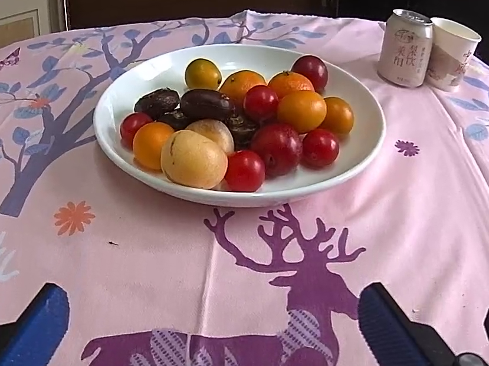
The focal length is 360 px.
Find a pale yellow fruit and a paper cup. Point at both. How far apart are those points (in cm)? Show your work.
Pale yellow fruit: pixel (193, 160), depth ≈ 21.9 cm
Paper cup: pixel (455, 43), depth ≈ 34.5 cm
Difference in the image plane ≈ 34.7 cm
Depth difference = 34.5 − 21.9 = 12.6 cm
Distance = √(difference in the image plane² + depth difference²) = √(34.7² + 12.6²) = 36.9 cm
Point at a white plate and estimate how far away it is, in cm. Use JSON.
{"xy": [160, 72], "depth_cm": 37.5}
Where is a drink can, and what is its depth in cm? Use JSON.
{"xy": [409, 32], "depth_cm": 35.5}
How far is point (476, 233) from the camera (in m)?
0.231
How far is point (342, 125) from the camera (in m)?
0.287
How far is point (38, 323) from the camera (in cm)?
9.0
